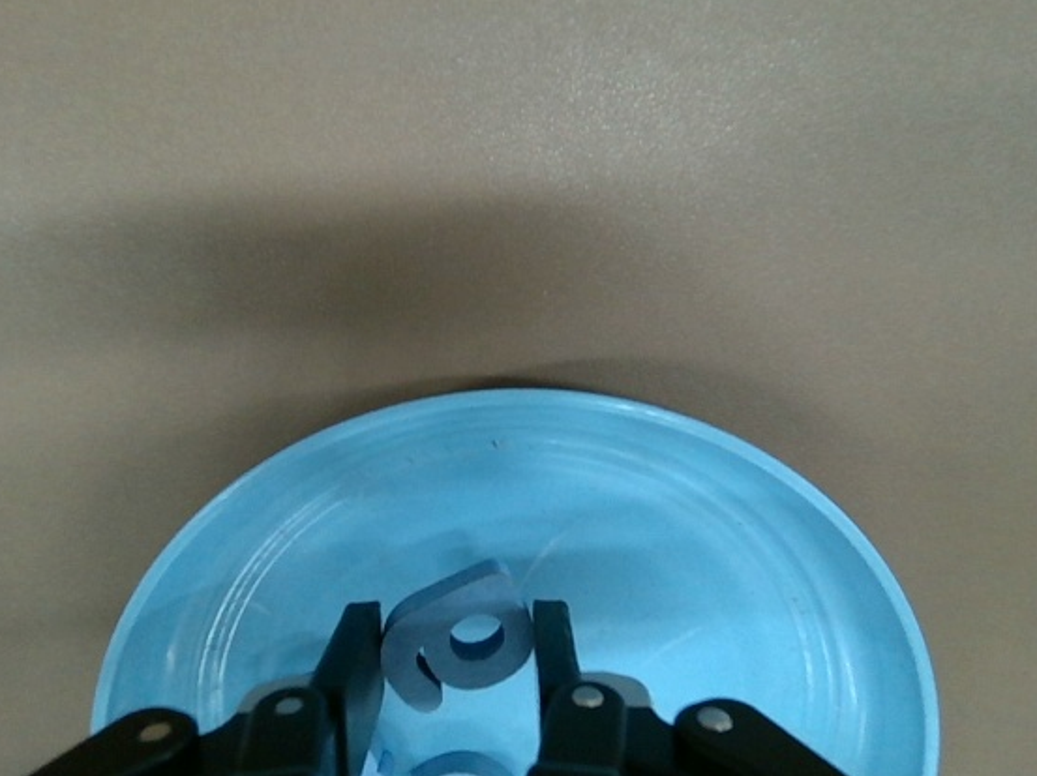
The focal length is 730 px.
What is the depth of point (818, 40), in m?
0.151
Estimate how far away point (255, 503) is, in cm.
15.8
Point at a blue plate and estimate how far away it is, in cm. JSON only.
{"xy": [709, 572], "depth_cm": 17.7}
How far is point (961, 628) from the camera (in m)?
0.188
